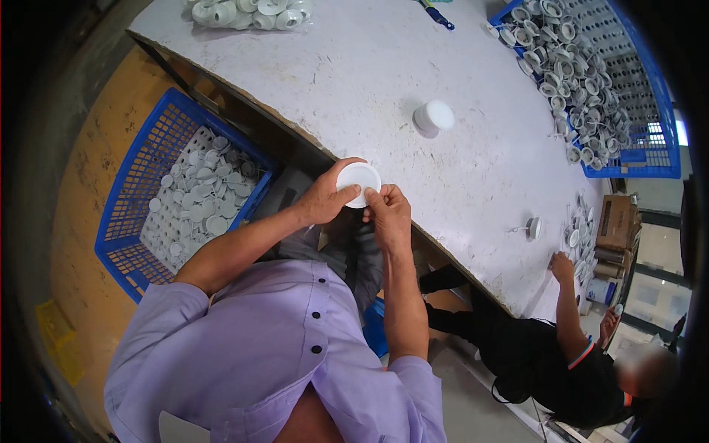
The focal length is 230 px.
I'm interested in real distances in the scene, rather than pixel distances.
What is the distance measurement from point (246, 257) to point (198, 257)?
7.8 centimetres

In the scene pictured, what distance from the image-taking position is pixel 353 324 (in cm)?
33.8

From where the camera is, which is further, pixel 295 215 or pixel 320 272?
pixel 320 272

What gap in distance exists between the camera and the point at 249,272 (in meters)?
0.363

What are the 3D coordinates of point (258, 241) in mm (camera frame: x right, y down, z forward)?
(-141, 15, 315)

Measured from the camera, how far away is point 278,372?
168mm

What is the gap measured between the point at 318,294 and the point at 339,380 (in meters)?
0.148

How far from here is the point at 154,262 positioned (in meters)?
0.878

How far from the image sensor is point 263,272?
36.6 cm

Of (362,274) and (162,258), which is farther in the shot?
(162,258)

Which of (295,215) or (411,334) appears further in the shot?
(411,334)

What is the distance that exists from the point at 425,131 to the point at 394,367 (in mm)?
439

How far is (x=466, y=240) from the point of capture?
461 millimetres

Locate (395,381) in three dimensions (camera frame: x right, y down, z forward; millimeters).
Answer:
(53, 192, 241)

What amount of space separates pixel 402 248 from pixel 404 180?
0.141 m

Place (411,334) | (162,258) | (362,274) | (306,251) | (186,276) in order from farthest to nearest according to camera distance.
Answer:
(162,258) → (362,274) → (306,251) → (411,334) → (186,276)

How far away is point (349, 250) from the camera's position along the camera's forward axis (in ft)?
1.823

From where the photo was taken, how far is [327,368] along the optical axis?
20.4cm

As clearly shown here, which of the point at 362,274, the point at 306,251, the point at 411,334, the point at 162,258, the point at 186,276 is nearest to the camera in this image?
the point at 186,276

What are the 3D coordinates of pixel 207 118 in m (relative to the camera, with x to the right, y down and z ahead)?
(-0.742, -0.574, 0.865)

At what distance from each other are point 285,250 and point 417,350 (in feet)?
1.078

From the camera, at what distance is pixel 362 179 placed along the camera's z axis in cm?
34.6

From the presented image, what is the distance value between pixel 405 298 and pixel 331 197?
205mm
